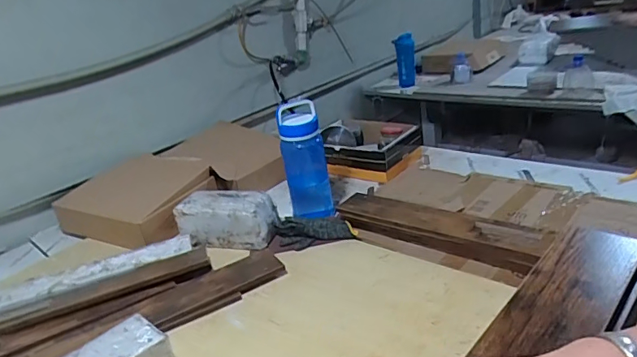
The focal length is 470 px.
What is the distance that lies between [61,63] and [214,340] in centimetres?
98.1

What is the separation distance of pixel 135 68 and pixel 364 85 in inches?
43.62

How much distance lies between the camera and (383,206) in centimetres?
103.0

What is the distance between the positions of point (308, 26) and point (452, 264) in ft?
4.274

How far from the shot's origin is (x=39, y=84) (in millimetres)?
1308

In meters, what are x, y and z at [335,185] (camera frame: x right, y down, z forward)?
(0.049, 0.019, 1.309)

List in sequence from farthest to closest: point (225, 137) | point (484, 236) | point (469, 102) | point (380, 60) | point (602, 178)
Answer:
point (380, 60) → point (469, 102) → point (225, 137) → point (602, 178) → point (484, 236)

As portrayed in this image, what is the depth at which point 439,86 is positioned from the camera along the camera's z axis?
201.9 centimetres

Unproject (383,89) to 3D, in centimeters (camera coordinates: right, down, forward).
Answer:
(30.9, -42.0, 221.1)

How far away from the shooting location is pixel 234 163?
1.355 m

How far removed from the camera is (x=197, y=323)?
2.698 ft

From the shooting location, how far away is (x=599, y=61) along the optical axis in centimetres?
192.0

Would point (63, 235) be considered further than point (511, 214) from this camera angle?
Yes

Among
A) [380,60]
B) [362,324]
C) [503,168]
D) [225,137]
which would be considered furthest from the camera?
[380,60]

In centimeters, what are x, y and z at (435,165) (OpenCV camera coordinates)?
(33.4, -3.6, 133.1)

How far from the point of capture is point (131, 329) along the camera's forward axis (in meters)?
0.745

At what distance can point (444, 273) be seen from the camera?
84.7 centimetres

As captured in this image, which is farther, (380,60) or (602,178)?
(380,60)

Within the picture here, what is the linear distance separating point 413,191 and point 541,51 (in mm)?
1383

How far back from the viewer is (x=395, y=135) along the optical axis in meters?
1.321

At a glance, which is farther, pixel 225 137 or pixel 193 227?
pixel 225 137

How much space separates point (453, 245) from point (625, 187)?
45.9cm

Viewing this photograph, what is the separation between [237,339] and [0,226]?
0.826 m
